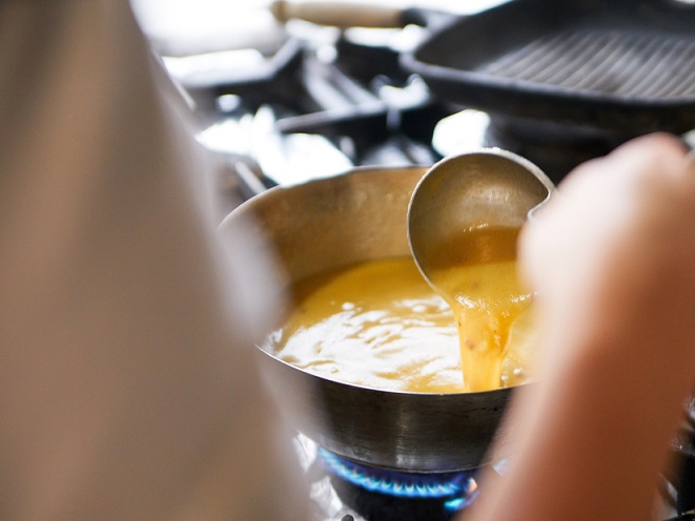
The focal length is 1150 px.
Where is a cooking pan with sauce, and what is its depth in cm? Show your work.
Pixel: (348, 407)
Opposite edges: (308, 184), (426, 470)
Span in pixels = sqrt((426 - 308)^2 + (470 - 184)^2) = 309 px
True span ≈ 19.4 cm
Depth = focal length * true span / span in pixels = 1150 * 19.4 / 309 = 72.2 cm
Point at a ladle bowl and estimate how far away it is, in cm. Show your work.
Pixel: (471, 199)
Opposite edges: (407, 230), (537, 167)
Span in pixels = sqrt((537 - 407)^2 + (230 - 167)^2) = 144 px
True span ≈ 10.5 cm
Depth = focal length * true span / span in pixels = 1150 * 10.5 / 144 = 83.9 cm
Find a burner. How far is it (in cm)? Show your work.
Pixel: (401, 494)
Opposite edges: (331, 481), (466, 506)
Span in pixels = sqrt((466 - 331)^2 + (506 - 481)^2) = 137 px
True span ≈ 9.3 cm
Depth = focal length * true span / span in pixels = 1150 * 9.3 / 137 = 78.1 cm
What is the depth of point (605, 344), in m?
0.554
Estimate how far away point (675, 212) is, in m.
0.574
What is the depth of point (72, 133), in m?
0.515
